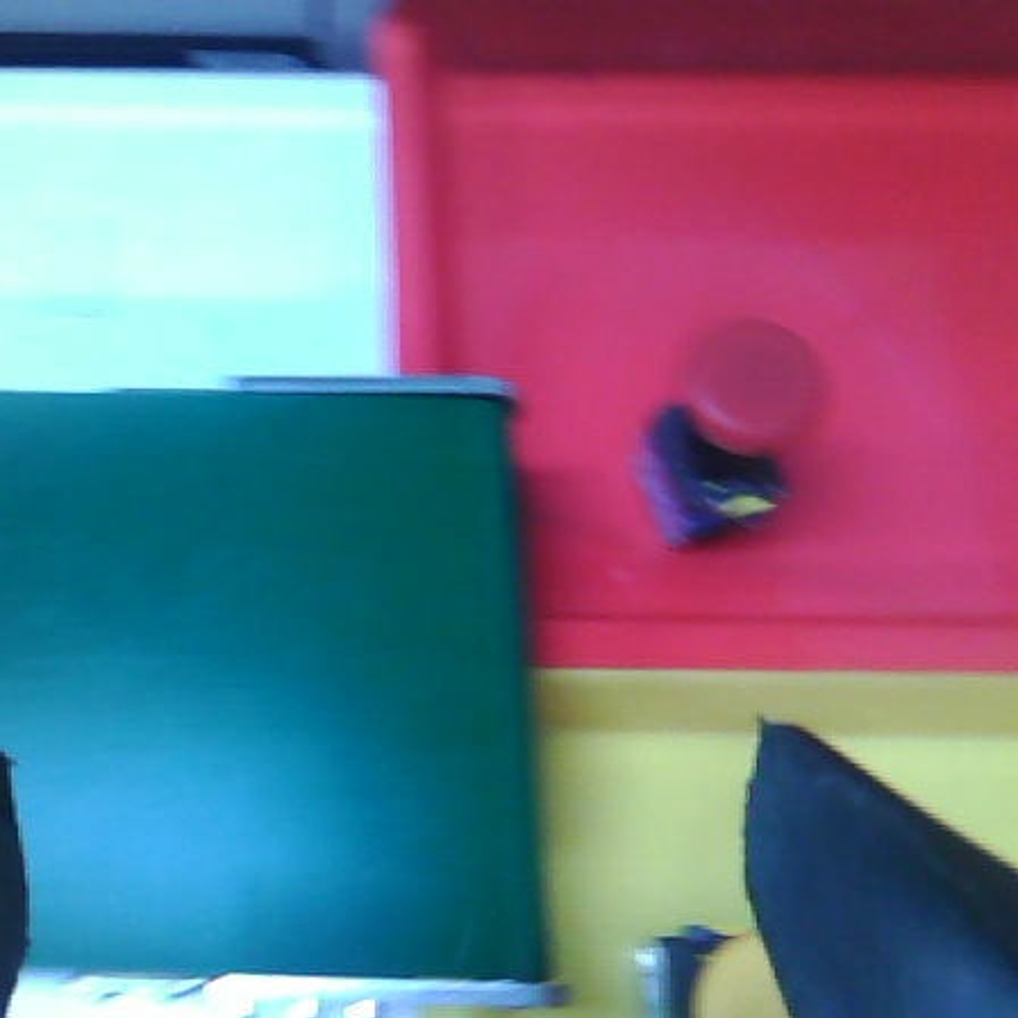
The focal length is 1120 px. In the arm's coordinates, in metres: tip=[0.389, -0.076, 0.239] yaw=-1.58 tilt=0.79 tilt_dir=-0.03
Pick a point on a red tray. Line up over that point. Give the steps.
Red tray: pixel (626, 176)
Spot straight below the gripper: (390, 942)
Gap right in the picture: about 0.095 m
Gap up in the picture: about 0.271 m
Picture right, in the arm's axes = (cos(yaw), sin(yaw)) = (cos(-1.58), sin(-1.58)) = (-0.009, -1.000)
Picture up, in the arm's axes = (-sin(yaw), cos(yaw)) = (1.000, -0.009)
Move = gap right * picture right + gap up * picture up = 0.095 * (-0.009, -1.000) + 0.271 * (1.000, -0.009) = (0.270, -0.097) m
New position = tip + move = (0.389, -0.076) + (0.270, -0.097) = (0.659, -0.173) m
Distance to move = sqrt(0.270^2 + (-0.097)^2) = 0.287 m
Lined up to begin with (within 0.02 m)? 0.287 >= 0.02, so no
